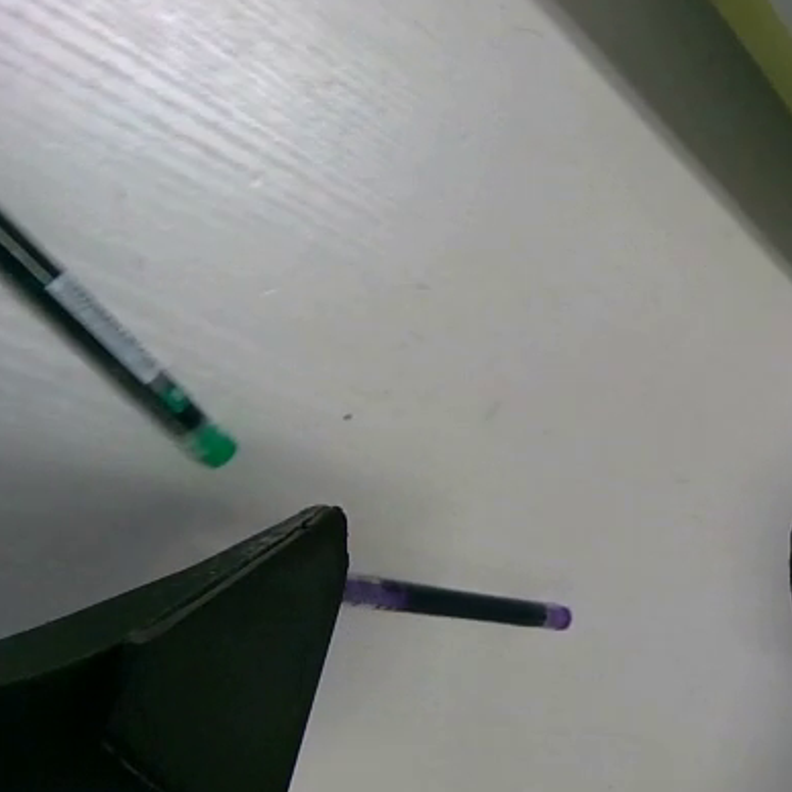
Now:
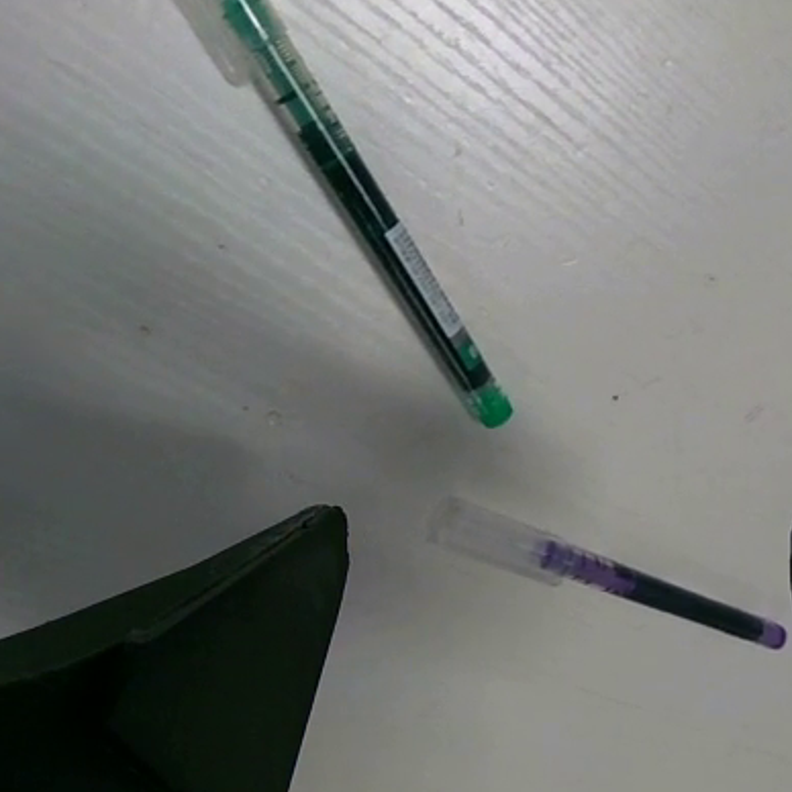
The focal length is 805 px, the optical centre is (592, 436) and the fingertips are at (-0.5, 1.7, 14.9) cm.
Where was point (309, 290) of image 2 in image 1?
out of view
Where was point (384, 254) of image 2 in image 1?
[53, 307]
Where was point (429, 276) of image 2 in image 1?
[112, 324]
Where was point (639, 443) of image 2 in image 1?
[382, 458]
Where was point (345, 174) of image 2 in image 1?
out of view
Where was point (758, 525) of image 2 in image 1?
[523, 516]
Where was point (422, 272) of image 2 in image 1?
[102, 320]
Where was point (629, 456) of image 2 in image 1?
[373, 471]
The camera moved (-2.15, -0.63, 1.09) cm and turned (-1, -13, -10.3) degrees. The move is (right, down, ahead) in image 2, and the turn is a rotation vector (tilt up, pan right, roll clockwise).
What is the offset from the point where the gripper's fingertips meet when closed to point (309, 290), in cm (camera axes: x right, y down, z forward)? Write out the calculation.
In image 1: out of view, so can't triangulate
Depth by eye ≈ 18.8 cm
Right of the camera = (x - centre x) · depth / focal length = (309 - 592) · 18.8 / 805 = -6.6 cm
Down from the camera = (y - centre y) · depth / focal length = (290 - 436) · 18.8 / 805 = -3.4 cm
Offset = (right, down, depth) - fingertips = (-6.6, -3.4, 18.8) - (-0.5, 1.7, 14.9) = (-6.1, -5.1, 3.9) cm
Between the fingers? no
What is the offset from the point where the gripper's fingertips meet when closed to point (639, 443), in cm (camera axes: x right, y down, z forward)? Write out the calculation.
In image 1: (382, 458)
Lens distortion: small
Corrected for the turn = (382, 458) rotated by (1, 13, 10.3) degrees = (569, 423)
Parallax in x = 569 - 639 = -70 px
Pixels from centre = 569 - 592 = -23 px
Depth = (focal length · move right - pixels from centre · move ahead) / parallax = (805 · (-2.15) - (-23) · 1.09) / (-70) = (-1730.75 - (-25.07)) / (-70) = -1705.68 / (-70) = 24.4 cm
Right of the camera = (x - centre x) · depth / focal length = (639 - 592) · 24.4 / 805 = 1.4 cm
Down from the camera = (y - centre y) · depth / focal length = (443 - 436) · 24.4 / 805 = 0.2 cm
Offset = (right, down, depth) - fingertips = (1.4, 0.2, 24.4) - (-0.5, 1.7, 14.9) = (1.9, -1.5, 9.5) cm
Between the fingers? no
